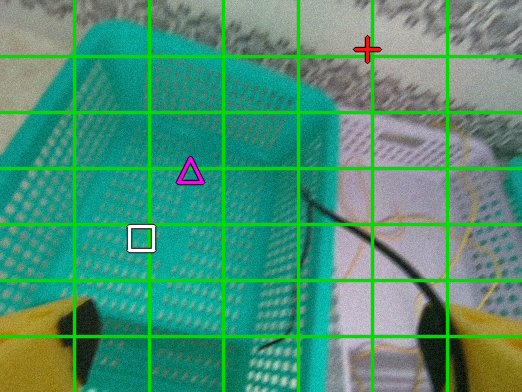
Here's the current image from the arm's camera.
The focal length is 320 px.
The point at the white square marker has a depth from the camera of 13.1 inches.
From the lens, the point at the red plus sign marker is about 14.8 inches away.
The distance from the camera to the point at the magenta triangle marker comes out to 15.0 inches.
